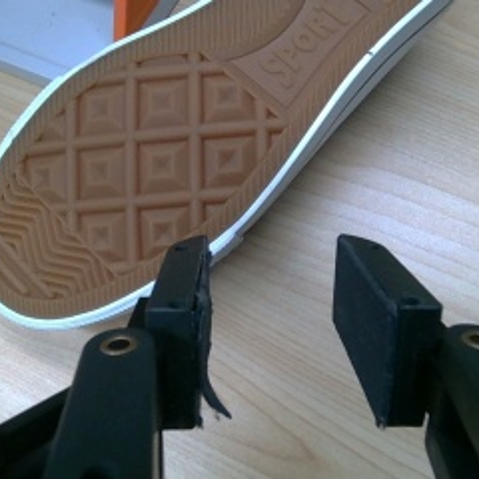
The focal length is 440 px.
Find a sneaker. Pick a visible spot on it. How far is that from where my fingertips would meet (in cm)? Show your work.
Where the fingertips would meet: at (271, 264), depth ≈ 11.2 cm
Sneaker: at (162, 142), depth ≈ 15.8 cm
Forward = object depth - fingertip depth = 15.8 - 11.2 = 4.6 cm
Right of the fingertips ≈ -3.6 cm
Down from the fingertips ≈ -4.2 cm
Total distance = √(forward² + right² + down²) = √(4.6² + (-3.6)² + (-4.2)²) = 7.2 cm
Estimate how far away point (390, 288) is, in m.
0.078
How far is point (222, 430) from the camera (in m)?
0.174
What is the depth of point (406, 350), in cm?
7.3
